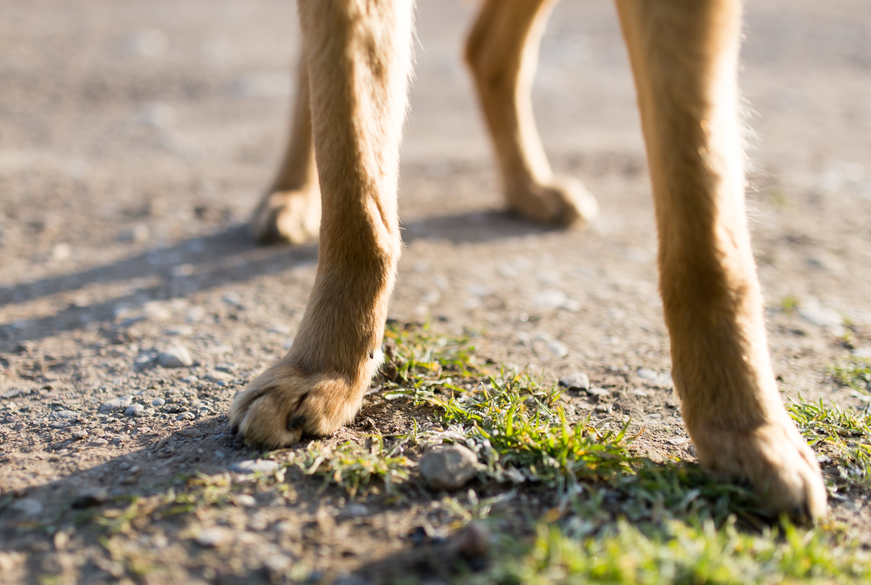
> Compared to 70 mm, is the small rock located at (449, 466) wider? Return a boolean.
false
